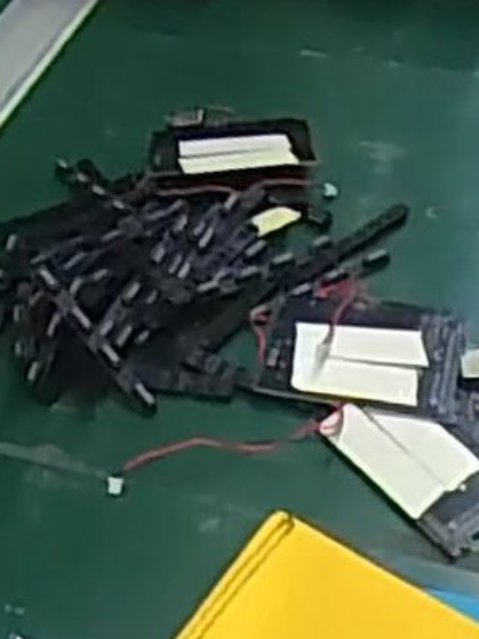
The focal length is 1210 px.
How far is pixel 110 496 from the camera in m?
0.38

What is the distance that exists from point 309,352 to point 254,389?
0.02 metres

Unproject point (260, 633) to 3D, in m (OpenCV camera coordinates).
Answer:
(0.006, 0.084, 0.332)

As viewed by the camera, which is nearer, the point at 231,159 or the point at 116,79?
the point at 231,159

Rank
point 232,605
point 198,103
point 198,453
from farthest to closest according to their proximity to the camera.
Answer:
point 198,103 > point 198,453 > point 232,605

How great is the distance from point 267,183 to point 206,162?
0.03 metres

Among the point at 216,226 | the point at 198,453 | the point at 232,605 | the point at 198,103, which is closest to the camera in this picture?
the point at 232,605

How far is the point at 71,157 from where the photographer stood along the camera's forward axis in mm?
485

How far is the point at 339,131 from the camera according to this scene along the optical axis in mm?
491

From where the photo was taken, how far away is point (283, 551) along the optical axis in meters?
0.35

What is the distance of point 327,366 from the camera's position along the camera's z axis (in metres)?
0.39

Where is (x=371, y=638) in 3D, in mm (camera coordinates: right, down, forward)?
(36, 86, 330)

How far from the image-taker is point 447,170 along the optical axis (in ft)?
1.55

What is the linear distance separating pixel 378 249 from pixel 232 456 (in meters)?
0.11

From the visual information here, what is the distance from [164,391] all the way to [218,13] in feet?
0.77

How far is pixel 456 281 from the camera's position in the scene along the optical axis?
1.391ft

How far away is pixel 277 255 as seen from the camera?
429 millimetres

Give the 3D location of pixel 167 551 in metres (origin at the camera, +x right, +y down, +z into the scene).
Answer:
(-0.021, 0.068, 0.363)

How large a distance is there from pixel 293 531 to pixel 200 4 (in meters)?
0.31

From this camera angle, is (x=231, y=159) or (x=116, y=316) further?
(x=231, y=159)

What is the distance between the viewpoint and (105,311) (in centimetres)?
40.3

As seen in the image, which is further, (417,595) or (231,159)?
(231,159)

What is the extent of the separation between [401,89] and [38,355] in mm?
207
